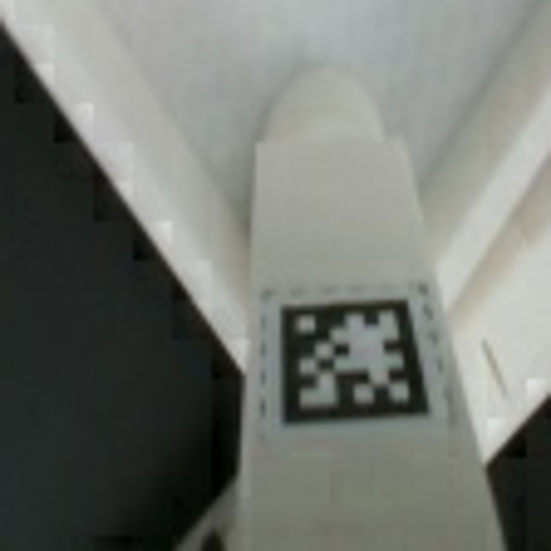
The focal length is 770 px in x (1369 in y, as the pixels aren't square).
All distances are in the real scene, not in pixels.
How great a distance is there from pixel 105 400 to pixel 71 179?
0.117 feet

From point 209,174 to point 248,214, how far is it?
11mm

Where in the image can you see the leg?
[371, 459]

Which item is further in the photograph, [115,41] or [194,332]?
[194,332]

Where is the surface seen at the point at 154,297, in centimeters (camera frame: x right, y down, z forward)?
(-3.1, 0.3, 20.5)

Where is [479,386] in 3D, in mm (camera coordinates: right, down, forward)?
(47, 14, 177)

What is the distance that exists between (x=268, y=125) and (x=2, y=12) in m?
0.060

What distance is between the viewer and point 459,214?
0.176 meters

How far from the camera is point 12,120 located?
19.3cm

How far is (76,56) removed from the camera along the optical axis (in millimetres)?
164

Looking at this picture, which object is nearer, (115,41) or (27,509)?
(115,41)

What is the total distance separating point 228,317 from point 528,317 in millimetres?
67

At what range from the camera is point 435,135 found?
19.0 centimetres

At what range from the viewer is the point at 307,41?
18.5cm

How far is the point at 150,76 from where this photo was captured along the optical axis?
7.37 inches

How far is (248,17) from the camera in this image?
18.4 centimetres

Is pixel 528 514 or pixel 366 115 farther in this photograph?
pixel 528 514

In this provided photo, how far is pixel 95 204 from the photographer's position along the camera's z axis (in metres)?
0.198
